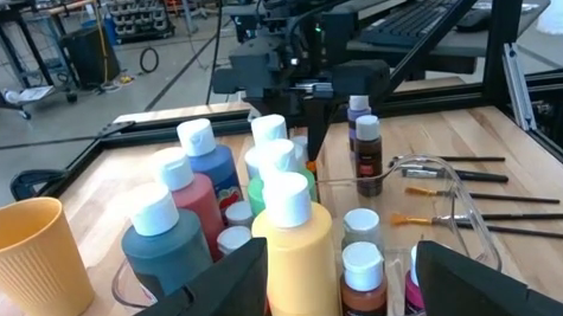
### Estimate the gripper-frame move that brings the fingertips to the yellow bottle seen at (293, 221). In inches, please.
Shift 0.7 in left, 1.5 in down and 4.1 in forward.

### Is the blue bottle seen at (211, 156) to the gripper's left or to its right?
Left, no doubt.

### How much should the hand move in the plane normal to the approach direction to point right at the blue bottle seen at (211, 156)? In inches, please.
The in-plane displacement from the gripper axis to the blue bottle seen at (211, 156) amounts to 3.6 in left and 1.1 in down.

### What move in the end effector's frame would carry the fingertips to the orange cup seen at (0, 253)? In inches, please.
In the end effector's own frame, reaching the orange cup seen at (0, 253) takes a move of 10.1 in left, 3.8 in down and 6.7 in forward.

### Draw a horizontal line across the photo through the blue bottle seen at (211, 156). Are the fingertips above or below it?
In the photo, the fingertips are below the blue bottle seen at (211, 156).

